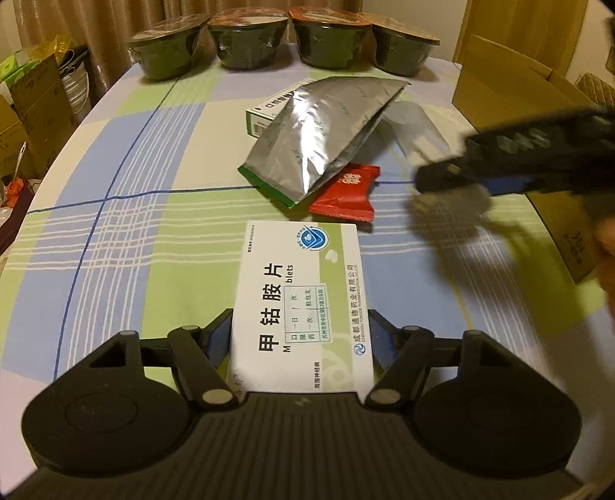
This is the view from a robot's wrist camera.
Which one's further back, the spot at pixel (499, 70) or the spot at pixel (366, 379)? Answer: the spot at pixel (499, 70)
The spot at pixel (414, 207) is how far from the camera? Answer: 22.9 centimeters
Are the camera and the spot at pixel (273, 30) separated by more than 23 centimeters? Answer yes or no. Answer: yes
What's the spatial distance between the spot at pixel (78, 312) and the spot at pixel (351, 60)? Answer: 49.3 centimeters
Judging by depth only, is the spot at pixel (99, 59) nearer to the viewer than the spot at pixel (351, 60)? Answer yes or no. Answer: no
